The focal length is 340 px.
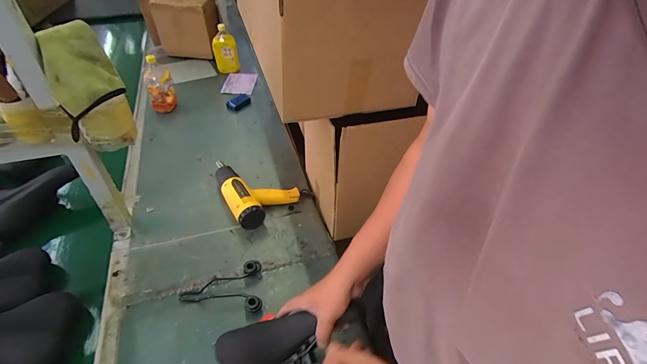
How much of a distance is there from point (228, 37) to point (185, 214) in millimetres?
873

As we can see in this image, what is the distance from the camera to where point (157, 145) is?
116.5cm

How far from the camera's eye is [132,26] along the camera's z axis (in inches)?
90.13

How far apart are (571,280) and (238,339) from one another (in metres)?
0.53

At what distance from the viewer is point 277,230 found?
0.90m

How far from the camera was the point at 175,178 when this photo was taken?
102.6cm

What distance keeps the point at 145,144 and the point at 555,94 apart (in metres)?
1.23

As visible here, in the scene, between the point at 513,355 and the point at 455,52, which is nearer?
the point at 513,355

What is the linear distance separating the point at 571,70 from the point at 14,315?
0.92m

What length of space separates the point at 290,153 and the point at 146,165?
1.490ft

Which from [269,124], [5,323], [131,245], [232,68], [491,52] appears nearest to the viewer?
[491,52]

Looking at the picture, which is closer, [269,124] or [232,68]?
[269,124]

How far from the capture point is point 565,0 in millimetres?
175

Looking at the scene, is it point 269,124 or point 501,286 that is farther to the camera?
point 269,124

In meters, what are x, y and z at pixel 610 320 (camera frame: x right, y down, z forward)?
(0.143, 0.069, 0.168)

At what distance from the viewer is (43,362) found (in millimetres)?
652

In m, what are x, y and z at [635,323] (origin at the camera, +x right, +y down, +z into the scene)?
(0.145, 0.066, 0.158)

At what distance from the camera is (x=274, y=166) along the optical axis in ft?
3.62

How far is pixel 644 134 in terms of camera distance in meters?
0.14

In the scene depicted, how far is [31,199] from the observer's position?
36.34 inches

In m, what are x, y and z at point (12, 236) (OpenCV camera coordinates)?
(-0.835, 0.146, 0.908)

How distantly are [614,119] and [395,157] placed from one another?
586mm

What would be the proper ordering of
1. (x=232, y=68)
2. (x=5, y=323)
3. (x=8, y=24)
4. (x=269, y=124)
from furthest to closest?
(x=232, y=68)
(x=269, y=124)
(x=5, y=323)
(x=8, y=24)
